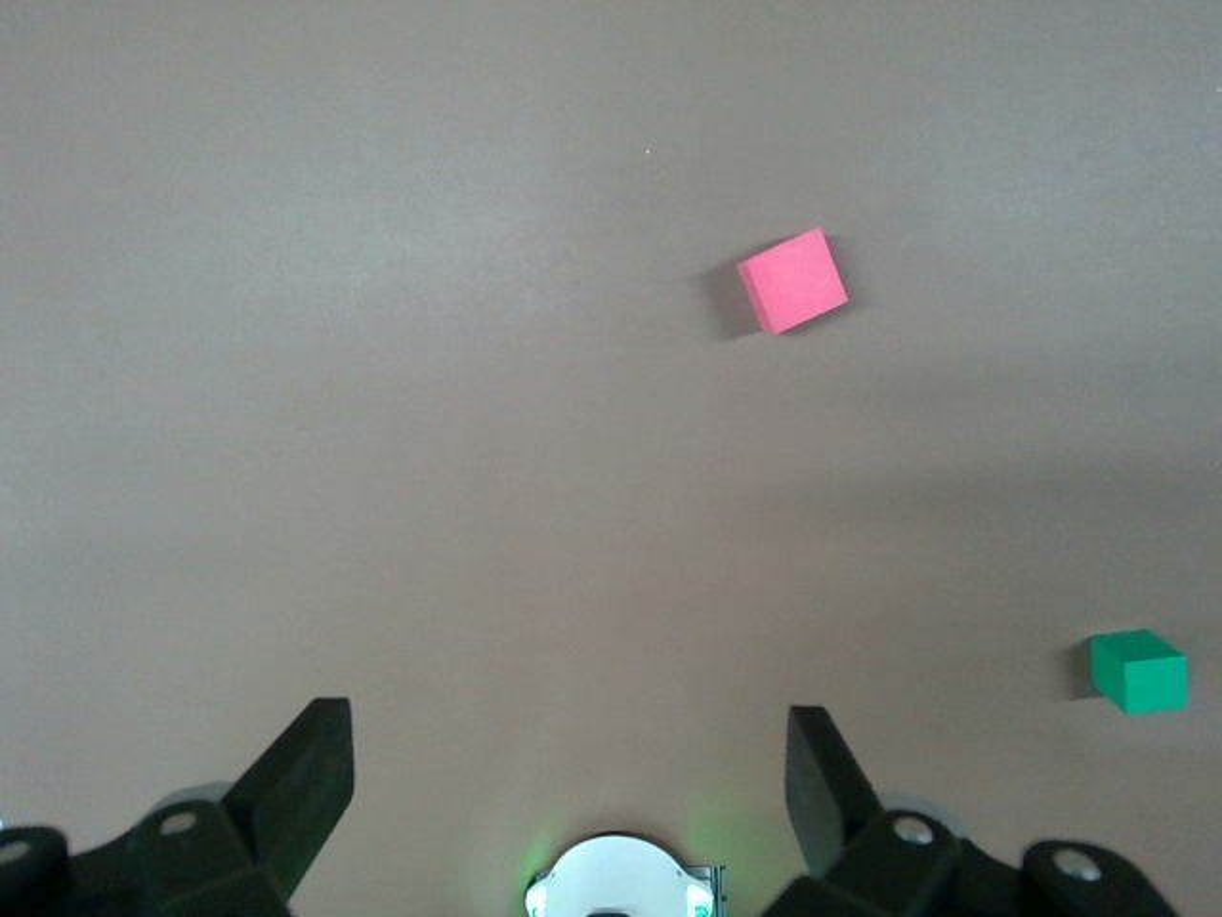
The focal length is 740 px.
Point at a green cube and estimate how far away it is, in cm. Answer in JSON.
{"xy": [1138, 673], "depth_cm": 61.7}
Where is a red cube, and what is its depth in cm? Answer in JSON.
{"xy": [793, 279], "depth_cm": 55.2}
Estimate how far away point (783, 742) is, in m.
0.704
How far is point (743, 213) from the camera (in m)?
0.597
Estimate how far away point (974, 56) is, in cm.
56.2
